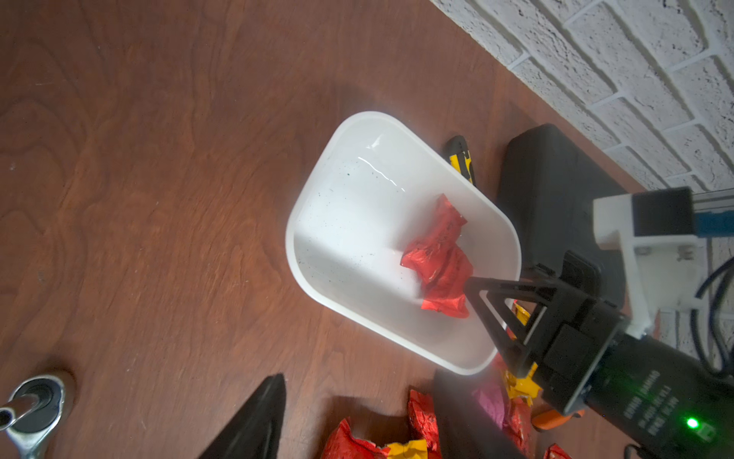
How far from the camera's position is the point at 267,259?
24.4cm

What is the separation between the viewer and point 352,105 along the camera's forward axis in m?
0.29

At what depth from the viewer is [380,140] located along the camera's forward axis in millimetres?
262

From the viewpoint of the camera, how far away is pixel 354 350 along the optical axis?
274mm

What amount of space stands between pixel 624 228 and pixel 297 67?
31.0cm

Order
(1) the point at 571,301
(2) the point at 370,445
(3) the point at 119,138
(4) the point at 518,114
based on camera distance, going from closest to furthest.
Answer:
(1) the point at 571,301 < (3) the point at 119,138 < (2) the point at 370,445 < (4) the point at 518,114

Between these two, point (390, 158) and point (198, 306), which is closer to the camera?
point (198, 306)

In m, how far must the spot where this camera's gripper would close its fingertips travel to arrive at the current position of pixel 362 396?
0.21

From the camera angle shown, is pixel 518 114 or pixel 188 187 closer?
pixel 188 187

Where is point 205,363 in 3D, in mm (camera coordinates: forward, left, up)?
(219, 134, -102)

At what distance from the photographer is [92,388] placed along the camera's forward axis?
0.623 ft

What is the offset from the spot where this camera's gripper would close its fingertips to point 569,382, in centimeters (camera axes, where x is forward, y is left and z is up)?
(6.9, -13.3, -3.8)

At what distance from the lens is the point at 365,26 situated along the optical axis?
309 millimetres

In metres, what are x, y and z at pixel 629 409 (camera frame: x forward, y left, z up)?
(0.147, -0.154, -0.093)

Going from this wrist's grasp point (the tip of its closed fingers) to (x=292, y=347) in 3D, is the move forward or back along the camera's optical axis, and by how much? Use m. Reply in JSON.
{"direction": "forward", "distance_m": 0.153}

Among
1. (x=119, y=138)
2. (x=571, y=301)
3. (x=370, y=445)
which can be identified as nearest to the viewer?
(x=571, y=301)

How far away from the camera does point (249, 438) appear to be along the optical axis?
0.211ft

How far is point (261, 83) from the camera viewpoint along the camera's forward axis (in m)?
0.25

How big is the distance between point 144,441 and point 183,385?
0.04 m

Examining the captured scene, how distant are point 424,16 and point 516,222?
0.29 metres

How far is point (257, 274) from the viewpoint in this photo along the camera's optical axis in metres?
0.24

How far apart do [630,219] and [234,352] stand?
0.32m

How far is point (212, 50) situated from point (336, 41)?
13.1 centimetres

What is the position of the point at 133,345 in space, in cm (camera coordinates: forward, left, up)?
(20.0, 17.8, -8.0)

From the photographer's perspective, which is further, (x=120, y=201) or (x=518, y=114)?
(x=518, y=114)

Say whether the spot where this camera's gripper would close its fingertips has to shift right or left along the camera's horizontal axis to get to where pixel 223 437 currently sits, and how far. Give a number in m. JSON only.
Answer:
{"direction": "left", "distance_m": 0.035}

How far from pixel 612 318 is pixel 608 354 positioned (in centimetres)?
2.2
